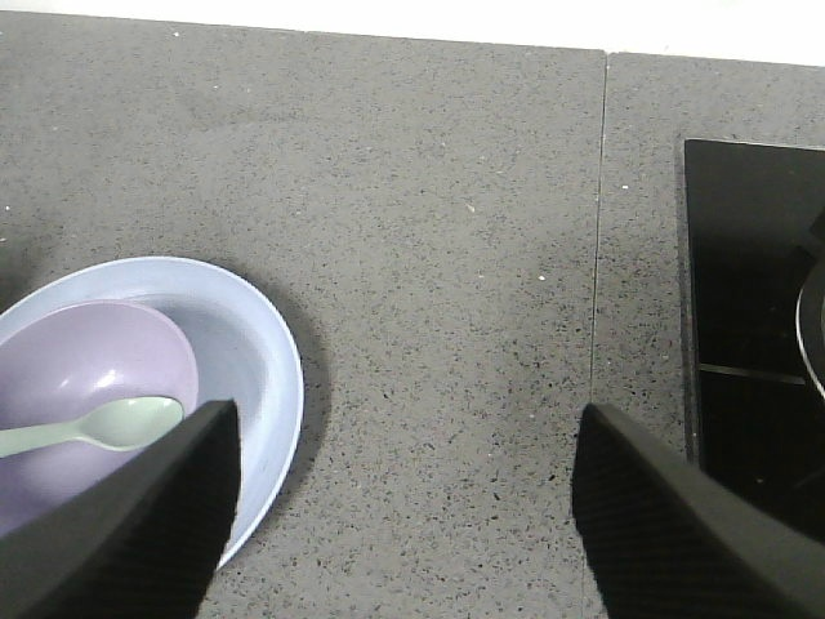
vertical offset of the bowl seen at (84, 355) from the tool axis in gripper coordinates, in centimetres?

In gripper coordinates, the vertical correction needed to align with the bowl seen at (84, 355) is 11.0 centimetres down.

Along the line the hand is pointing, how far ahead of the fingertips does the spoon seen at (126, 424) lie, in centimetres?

The gripper's remaining advance to be level with the spoon seen at (126, 424) is 22.3 centimetres.

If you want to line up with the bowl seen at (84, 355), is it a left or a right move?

Relative to my fingers, the bowl seen at (84, 355) is on my left.

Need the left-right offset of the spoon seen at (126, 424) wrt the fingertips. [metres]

Lining my fingers up with the spoon seen at (126, 424) takes a sideways move of 0.165 metres left.

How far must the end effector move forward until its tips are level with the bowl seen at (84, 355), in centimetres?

In the pointing direction, the distance still to close between the jaws and the bowl seen at (84, 355) is 26.4 centimetres.

